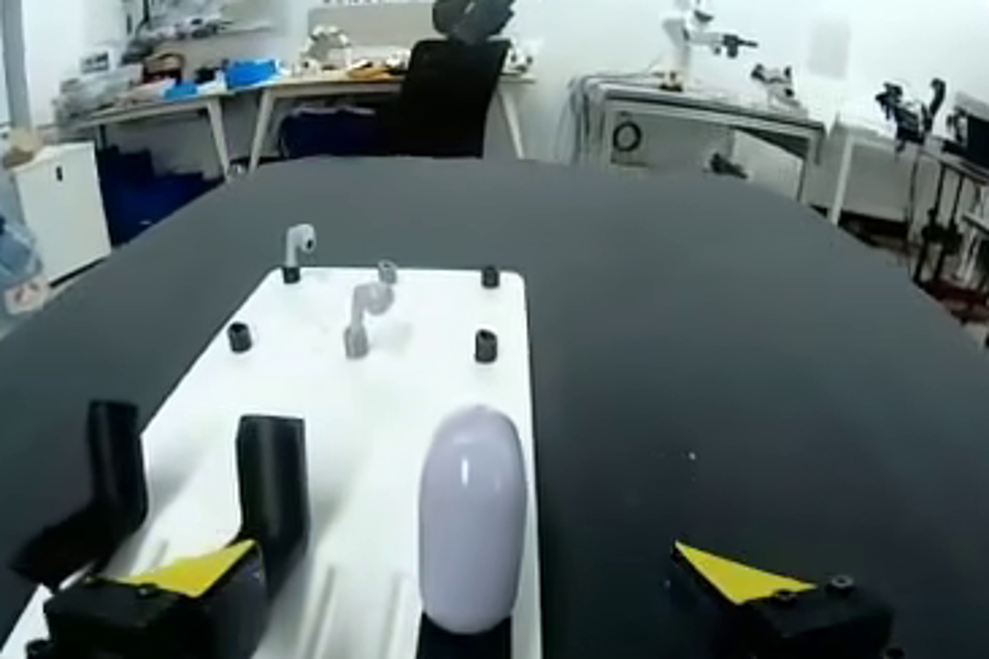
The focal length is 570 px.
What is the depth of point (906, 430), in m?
0.225
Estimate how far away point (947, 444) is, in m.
0.212
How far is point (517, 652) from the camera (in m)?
0.137
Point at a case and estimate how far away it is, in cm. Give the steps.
Pixel: (476, 509)
Edge pixels: (417, 521), (525, 521)
Span in pixels = 525 - 417 = 108 px
True span ~ 2.3 cm
Depth = focal length * true span / span in pixels = 570 * 2.3 / 108 = 12.1 cm
